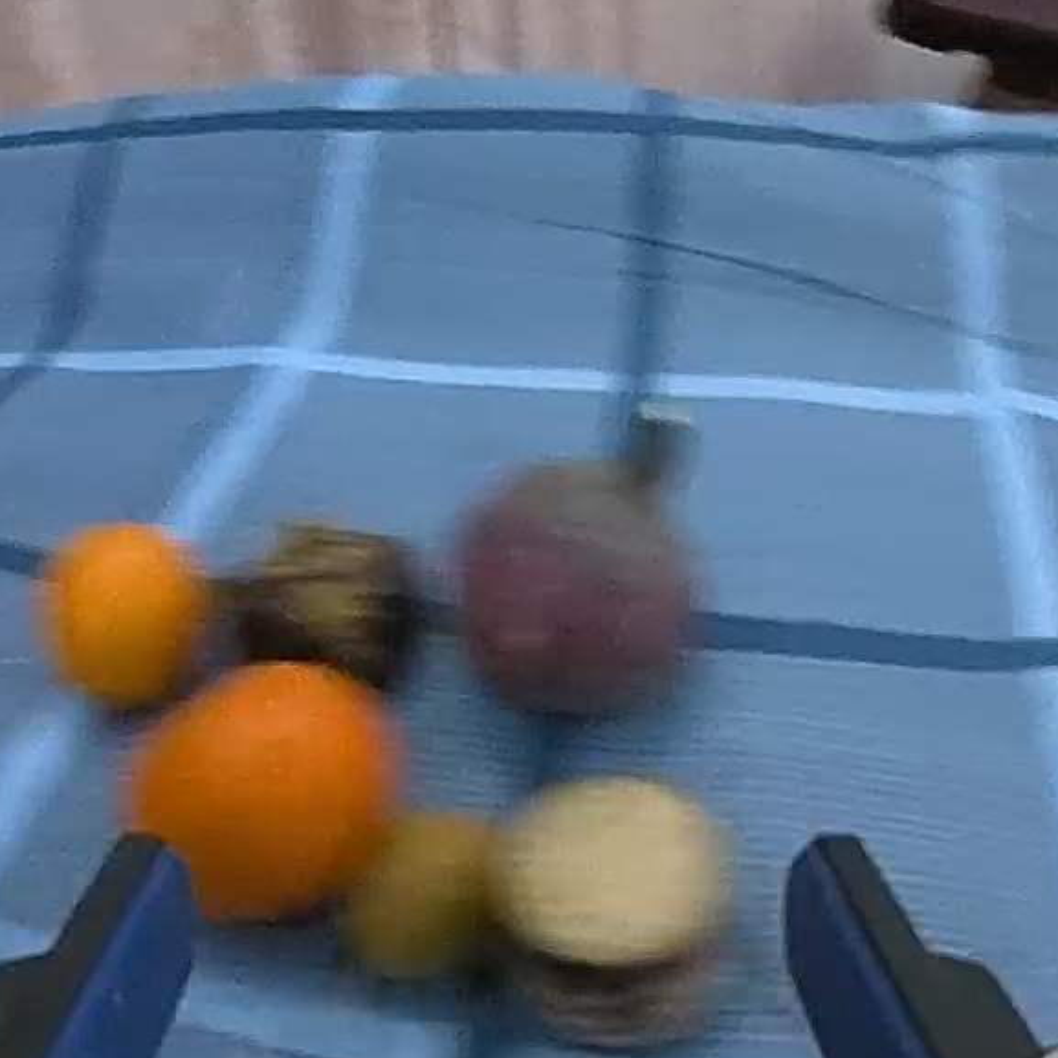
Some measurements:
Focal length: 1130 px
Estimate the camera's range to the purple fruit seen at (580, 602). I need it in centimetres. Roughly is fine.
20
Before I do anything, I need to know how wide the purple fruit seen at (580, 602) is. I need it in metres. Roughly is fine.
0.04
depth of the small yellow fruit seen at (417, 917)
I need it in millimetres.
169
